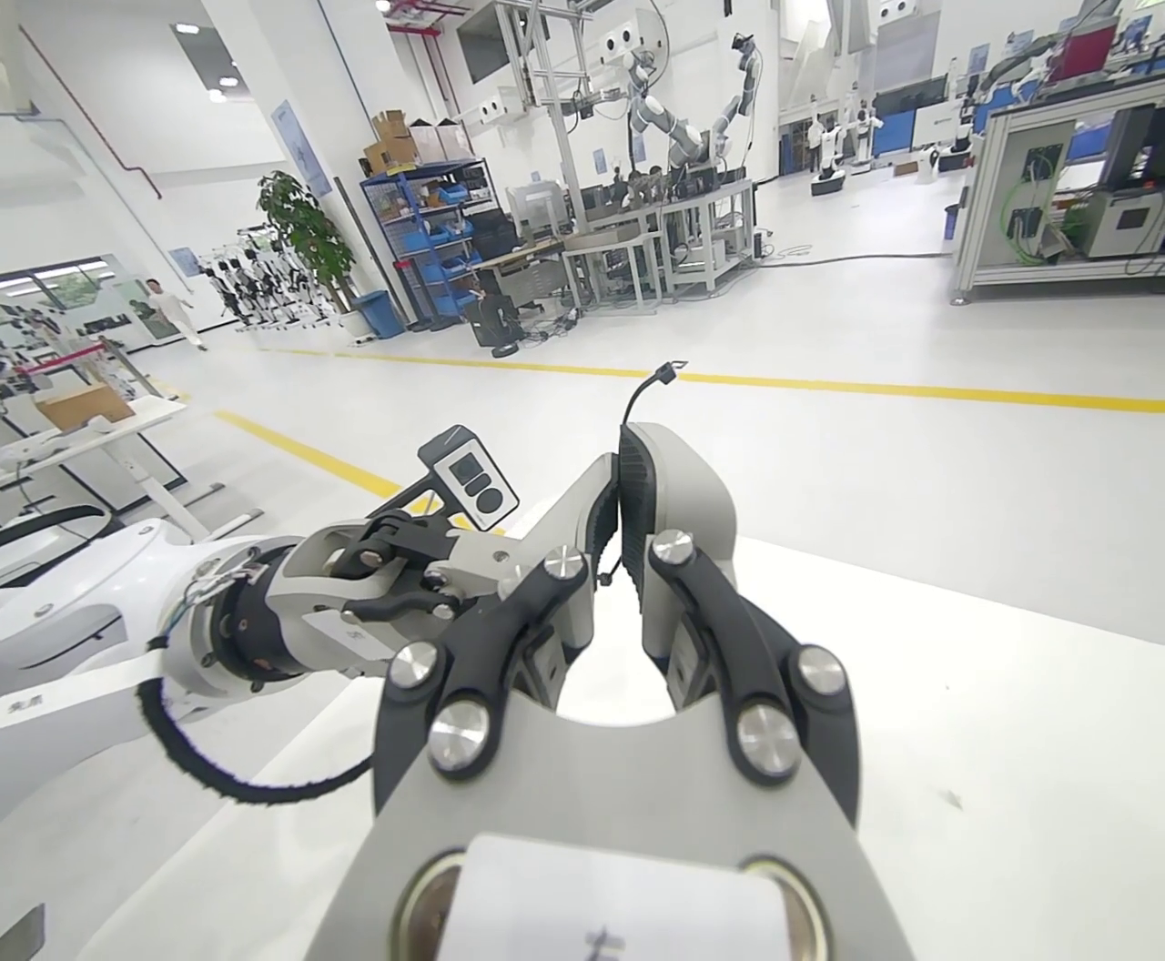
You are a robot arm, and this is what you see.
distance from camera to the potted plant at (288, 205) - 421.1cm.
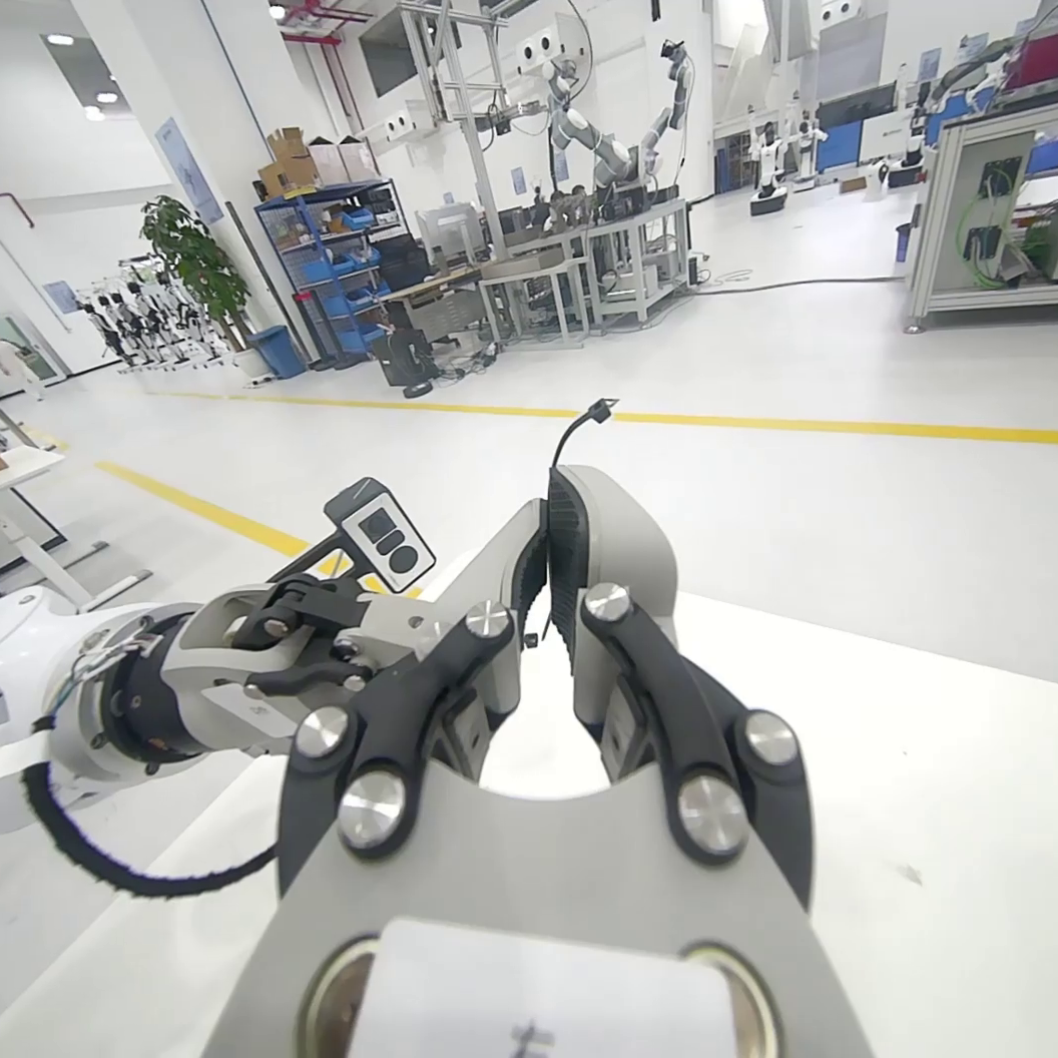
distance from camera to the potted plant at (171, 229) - 417.8cm.
